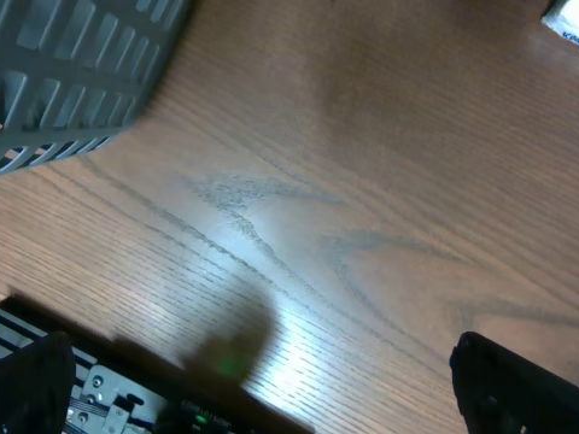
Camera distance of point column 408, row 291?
About 31.4 centimeters.
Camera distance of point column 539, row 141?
About 28.8 centimeters.
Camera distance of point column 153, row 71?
About 27.6 centimeters.
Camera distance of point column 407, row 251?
About 30.8 centimeters.
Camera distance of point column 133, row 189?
About 31.4 centimeters.
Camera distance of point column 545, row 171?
About 29.2 centimeters.
